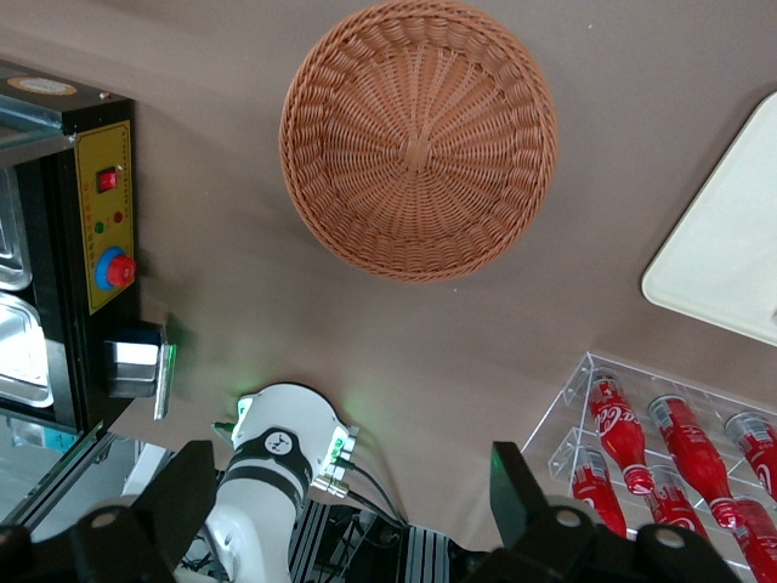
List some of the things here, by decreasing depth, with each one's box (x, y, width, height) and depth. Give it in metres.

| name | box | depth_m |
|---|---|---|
| clear plastic bin | [523, 353, 254, 230] | 0.738 |
| red bottle | [648, 395, 93, 133] | 0.568 |
| white tray | [642, 94, 135, 251] | 0.567 |
| red bottle | [589, 368, 65, 128] | 0.561 |
| red bottle | [572, 447, 54, 90] | 0.534 |
| red bottle | [646, 465, 63, 74] | 0.533 |
| round wicker basket | [279, 0, 278, 283] | 0.530 |
| black machine | [0, 62, 140, 370] | 0.520 |

